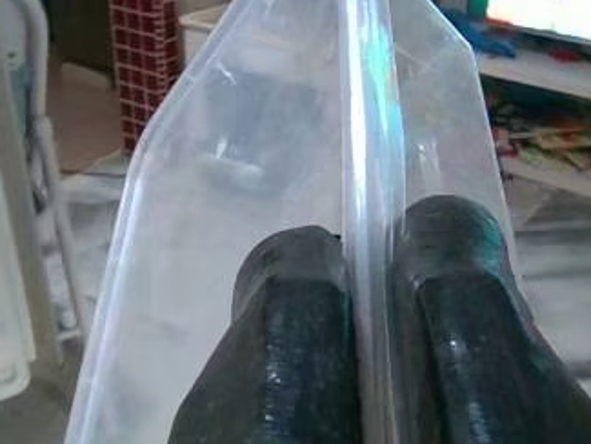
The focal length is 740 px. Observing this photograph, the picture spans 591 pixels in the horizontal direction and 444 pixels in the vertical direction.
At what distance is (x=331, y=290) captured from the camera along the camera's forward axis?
0.07 m

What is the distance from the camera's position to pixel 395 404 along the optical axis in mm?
76

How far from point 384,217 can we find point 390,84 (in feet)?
0.08

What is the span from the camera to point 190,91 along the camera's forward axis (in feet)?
0.61

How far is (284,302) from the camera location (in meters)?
0.07

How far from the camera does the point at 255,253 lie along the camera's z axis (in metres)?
0.09

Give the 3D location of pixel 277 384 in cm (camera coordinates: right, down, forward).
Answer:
(-0.2, 1.4, 6.3)

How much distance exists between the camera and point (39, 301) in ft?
2.68

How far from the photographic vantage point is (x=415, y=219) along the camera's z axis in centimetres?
9.0

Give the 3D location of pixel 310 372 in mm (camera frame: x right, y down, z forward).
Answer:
(1, 13, 65)

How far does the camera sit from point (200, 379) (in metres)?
0.07

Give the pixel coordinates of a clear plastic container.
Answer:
(293, 144)
